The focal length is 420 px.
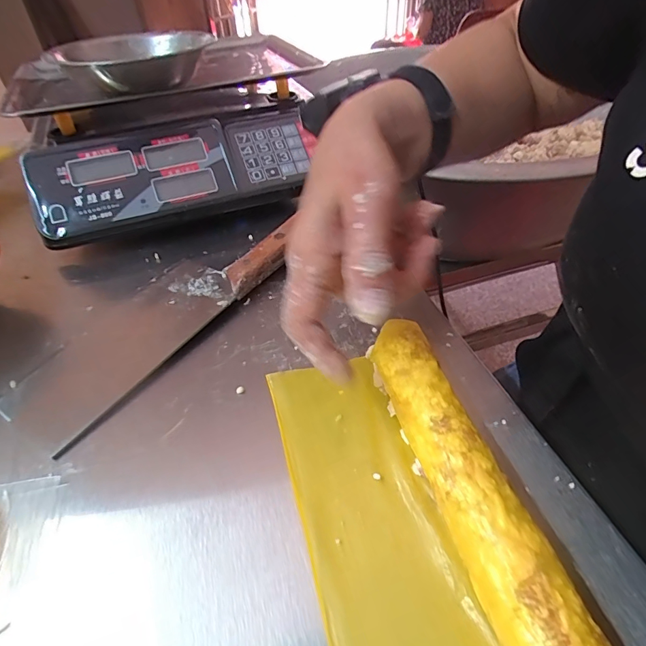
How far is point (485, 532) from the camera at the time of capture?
190 mm

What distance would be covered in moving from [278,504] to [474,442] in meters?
0.11

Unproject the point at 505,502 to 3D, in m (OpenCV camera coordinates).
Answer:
(0.086, 0.084, 0.197)

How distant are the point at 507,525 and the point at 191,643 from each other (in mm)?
150

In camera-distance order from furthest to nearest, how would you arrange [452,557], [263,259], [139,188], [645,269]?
[139,188] → [263,259] → [452,557] → [645,269]

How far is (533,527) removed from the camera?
192mm

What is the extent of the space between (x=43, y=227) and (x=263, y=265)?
0.21m

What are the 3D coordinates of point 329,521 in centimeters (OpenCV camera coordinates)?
(0.3, 10.4, 21.9)

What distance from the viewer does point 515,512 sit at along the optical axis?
0.638ft

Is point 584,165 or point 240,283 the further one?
point 584,165

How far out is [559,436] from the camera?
0.30 m

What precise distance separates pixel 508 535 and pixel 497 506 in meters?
0.01

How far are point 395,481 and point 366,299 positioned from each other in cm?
10.6

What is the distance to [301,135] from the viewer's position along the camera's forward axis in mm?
460

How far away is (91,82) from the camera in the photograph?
1.327 ft

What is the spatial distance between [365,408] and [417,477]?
0.174ft

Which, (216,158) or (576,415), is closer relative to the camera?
(576,415)

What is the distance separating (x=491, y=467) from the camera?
0.21m

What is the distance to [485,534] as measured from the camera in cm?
19.0

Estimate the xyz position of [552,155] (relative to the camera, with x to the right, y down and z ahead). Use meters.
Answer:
(0.362, -0.265, 0.661)

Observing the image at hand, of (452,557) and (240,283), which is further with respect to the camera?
(240,283)

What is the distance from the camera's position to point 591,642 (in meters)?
0.16

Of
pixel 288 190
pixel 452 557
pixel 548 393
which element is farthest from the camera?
pixel 288 190
